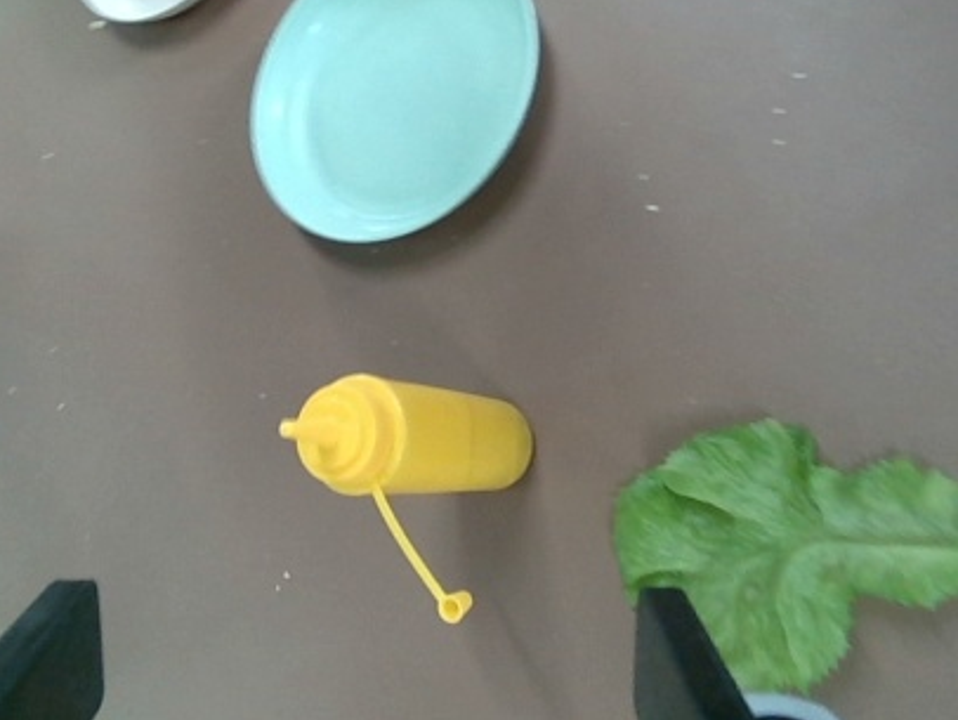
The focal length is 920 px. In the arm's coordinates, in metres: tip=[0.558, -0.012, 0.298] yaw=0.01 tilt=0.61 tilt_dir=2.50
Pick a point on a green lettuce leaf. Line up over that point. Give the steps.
Green lettuce leaf: at (765, 532)
Where the gripper would land: (726, 538)
Gap right in the picture ≈ 0.018 m
Gap up in the picture ≈ 0.003 m
Picture right, in the arm's axes = (cos(yaw), sin(yaw)) = (cos(0.01), sin(0.01)) = (1.000, 0.010)
Picture up, in the arm's axes = (-sin(yaw), cos(yaw)) = (-0.010, 1.000)
Move = gap right * picture right + gap up * picture up = 0.018 * (1.000, 0.010) + 0.003 * (-0.010, 1.000) = (0.018, 0.003) m
New position = tip + move = (0.558, -0.012) + (0.018, 0.003) = (0.576, -0.009) m
Distance to move = sqrt(0.018^2 + 0.003^2) = 0.018 m
Lined up already (within 0.02 m)? 0.018 < 0.02, so yes
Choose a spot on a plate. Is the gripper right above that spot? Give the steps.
Plate: at (397, 72)
Where the gripper would land: (726, 538)
Gap right in the picture ≈ -0.177 m
Gap up in the picture ≈ 0.278 m
Picture right, in the arm's axes = (cos(yaw), sin(yaw)) = (cos(0.01), sin(0.01)) = (1.000, 0.010)
Picture up, in the arm's axes = (-sin(yaw), cos(yaw)) = (-0.010, 1.000)
Move = gap right * picture right + gap up * picture up = -0.177 * (1.000, 0.010) + 0.278 * (-0.010, 1.000) = (-0.180, 0.276) m
New position = tip + move = (0.558, -0.012) + (-0.180, 0.276) = (0.378, 0.264) m
Distance to move = sqrt((-0.180)^2 + 0.276^2) = 0.330 m
Lined up (within 0.02 m)? 0.330 >= 0.02, so no
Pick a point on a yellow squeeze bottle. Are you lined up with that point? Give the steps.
Yellow squeeze bottle: at (371, 435)
Where the gripper would land: (726, 538)
Gap right in the picture ≈ -0.101 m
Gap up in the picture ≈ 0.044 m
Picture right, in the arm's axes = (cos(yaw), sin(yaw)) = (cos(0.01), sin(0.01)) = (1.000, 0.010)
Picture up, in the arm's axes = (-sin(yaw), cos(yaw)) = (-0.010, 1.000)
Move = gap right * picture right + gap up * picture up = -0.101 * (1.000, 0.010) + 0.044 * (-0.010, 1.000) = (-0.101, 0.043) m
New position = tip + move = (0.558, -0.012) + (-0.101, 0.043) = (0.457, 0.031) m
Distance to move = sqrt((-0.101)^2 + 0.043^2) = 0.110 m
Lined up (within 0.02 m)? 0.110 >= 0.02, so no
